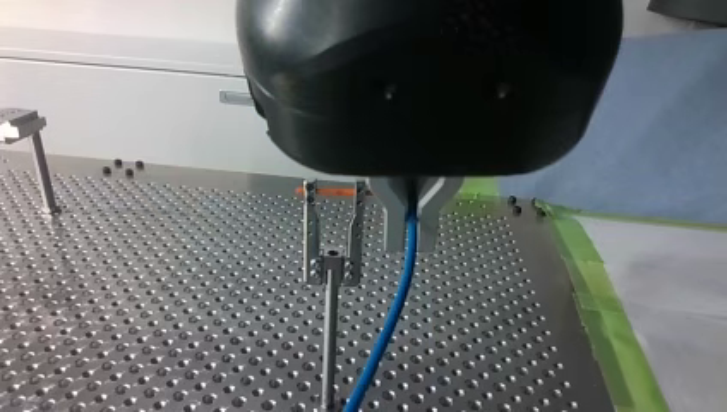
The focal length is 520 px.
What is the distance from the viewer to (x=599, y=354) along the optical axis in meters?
0.42

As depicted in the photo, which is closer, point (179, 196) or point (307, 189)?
point (307, 189)

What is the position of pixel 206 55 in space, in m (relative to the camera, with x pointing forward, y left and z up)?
(1.138, 0.355, 0.362)

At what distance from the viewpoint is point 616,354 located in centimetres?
42.5

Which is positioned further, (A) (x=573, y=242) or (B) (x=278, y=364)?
(A) (x=573, y=242)

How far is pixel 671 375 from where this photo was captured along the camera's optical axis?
41.1 cm

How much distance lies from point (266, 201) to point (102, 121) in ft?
2.36

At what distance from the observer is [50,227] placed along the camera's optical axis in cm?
54.4

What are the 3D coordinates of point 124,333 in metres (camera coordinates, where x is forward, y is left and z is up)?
(0.405, 0.190, -0.086)

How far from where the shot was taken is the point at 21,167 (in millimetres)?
673

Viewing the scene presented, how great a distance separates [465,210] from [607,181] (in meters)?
0.33

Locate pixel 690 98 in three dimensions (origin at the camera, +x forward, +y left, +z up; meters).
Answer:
(0.909, -0.558, 0.215)

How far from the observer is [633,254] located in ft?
1.92

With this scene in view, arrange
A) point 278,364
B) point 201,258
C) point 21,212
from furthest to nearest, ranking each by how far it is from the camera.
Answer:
1. point 21,212
2. point 201,258
3. point 278,364

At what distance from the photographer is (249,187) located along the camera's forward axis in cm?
66.8

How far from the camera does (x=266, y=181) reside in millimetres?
691

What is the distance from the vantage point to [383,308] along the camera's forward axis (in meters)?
0.46

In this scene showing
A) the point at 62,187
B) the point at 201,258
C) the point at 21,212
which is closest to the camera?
the point at 201,258

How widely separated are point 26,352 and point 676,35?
116.2 cm

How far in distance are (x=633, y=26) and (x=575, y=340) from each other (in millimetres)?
967

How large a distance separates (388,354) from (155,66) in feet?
3.06

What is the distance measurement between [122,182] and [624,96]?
2.743ft

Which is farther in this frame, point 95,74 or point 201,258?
point 95,74
